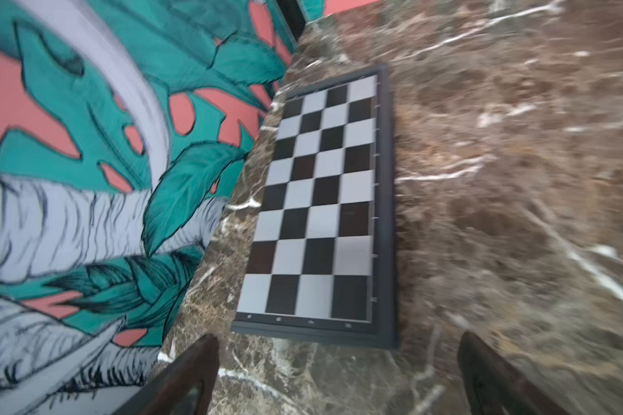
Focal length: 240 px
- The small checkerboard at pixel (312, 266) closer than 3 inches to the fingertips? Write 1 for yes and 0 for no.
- 0
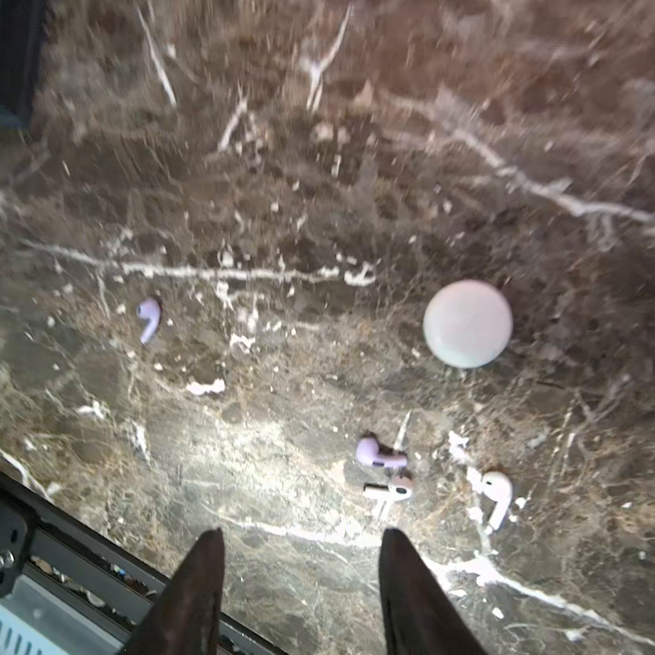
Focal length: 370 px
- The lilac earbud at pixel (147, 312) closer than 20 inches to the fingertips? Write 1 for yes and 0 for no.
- 1
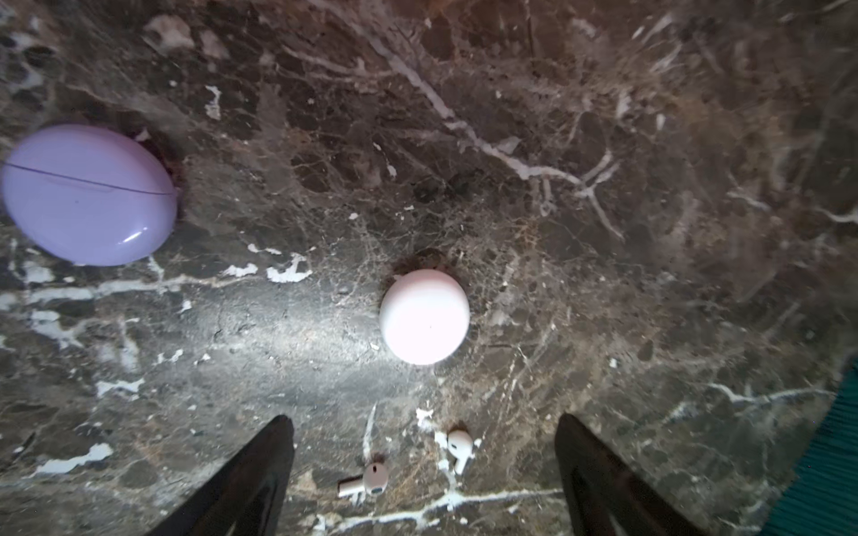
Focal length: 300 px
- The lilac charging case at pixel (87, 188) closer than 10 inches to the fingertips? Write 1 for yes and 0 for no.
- 1
